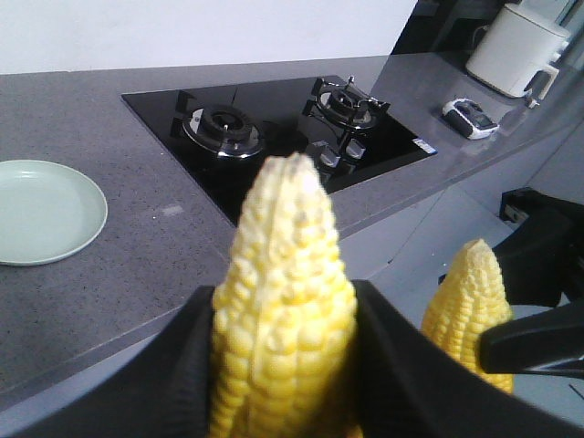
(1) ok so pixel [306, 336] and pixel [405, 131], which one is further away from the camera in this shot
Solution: Pixel [405, 131]
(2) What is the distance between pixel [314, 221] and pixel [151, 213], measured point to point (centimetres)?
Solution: Approx. 64.1 centimetres
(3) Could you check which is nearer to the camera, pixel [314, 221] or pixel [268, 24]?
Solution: Pixel [314, 221]
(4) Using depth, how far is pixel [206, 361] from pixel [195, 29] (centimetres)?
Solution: Approx. 107.8 centimetres
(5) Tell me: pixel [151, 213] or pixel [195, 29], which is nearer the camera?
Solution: Pixel [151, 213]
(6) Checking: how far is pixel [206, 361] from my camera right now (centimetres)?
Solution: Approx. 9.7 centimetres
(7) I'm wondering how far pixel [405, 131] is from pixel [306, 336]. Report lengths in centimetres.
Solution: Approx. 120.0 centimetres
